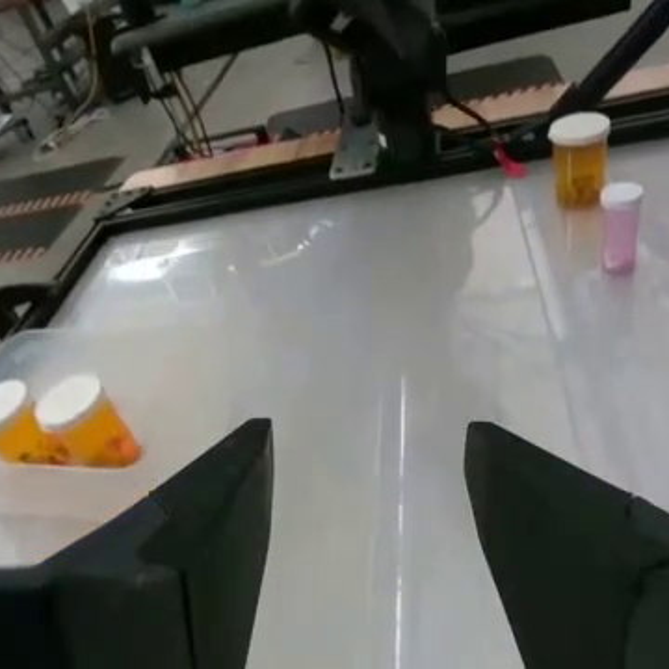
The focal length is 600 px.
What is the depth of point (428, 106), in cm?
58.9
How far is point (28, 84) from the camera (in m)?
4.08
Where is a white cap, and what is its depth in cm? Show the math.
Location: (582, 129)
Edges: (549, 130), (608, 130)
Apparent size = 608 − 549 = 59 px
True size ≈ 4.6 cm
Depth = focal length × true size / apparent size = 600 × 4.6 / 59 = 46.8 cm
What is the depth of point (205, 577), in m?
0.06
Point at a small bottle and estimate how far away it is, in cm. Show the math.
Location: (619, 194)
Edges: (621, 183), (621, 272)
Apparent size = 272 − 183 = 89 px
True size ≈ 6.6 cm
Depth = focal length × true size / apparent size = 600 × 6.6 / 89 = 44.5 cm
